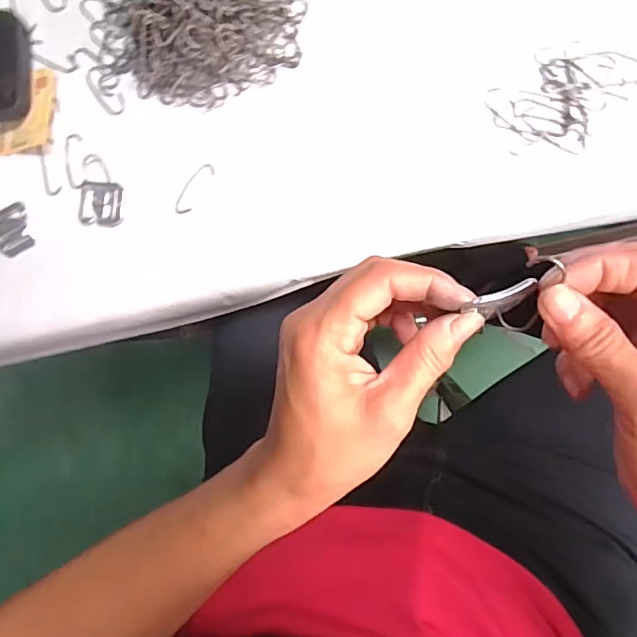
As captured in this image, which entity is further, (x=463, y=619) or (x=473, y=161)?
(x=473, y=161)

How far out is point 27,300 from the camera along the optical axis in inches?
14.67

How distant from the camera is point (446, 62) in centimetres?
35.9

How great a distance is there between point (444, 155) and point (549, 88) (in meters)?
0.083

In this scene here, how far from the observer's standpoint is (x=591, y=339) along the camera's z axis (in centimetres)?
19.2

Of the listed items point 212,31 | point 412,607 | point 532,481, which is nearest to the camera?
point 412,607

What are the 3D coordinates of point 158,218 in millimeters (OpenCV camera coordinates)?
(-114, -72, 366)

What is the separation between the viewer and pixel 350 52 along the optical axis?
363mm

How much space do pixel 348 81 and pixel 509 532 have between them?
340 millimetres

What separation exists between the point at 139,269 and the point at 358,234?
155 millimetres

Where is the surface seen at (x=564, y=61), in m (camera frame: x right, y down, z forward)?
(0.171, -0.179, 0.347)

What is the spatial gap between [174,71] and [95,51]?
6.9cm

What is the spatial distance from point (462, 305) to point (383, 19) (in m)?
0.257

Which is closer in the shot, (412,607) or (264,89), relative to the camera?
(412,607)

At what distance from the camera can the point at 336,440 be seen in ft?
0.696

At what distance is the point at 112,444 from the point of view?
3.928 ft

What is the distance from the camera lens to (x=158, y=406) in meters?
1.199

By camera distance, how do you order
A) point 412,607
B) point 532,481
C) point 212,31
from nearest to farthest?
point 412,607 → point 212,31 → point 532,481

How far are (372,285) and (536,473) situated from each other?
0.260 meters

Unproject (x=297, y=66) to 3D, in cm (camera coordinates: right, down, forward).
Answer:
(-1.5, -18.1, 36.3)

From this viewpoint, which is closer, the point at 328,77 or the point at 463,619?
the point at 463,619

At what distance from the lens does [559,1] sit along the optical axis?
1.138 ft

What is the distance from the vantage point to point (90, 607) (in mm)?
243
